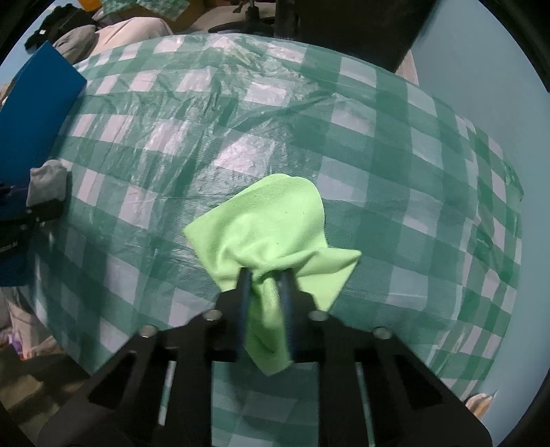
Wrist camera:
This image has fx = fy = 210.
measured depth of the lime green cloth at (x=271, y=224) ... 4.9 inches.
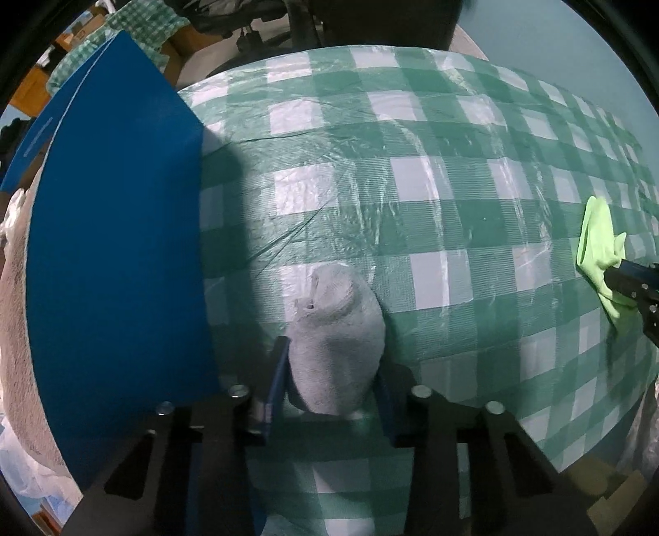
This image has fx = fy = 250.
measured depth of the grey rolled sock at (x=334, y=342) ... 3.7 inches.
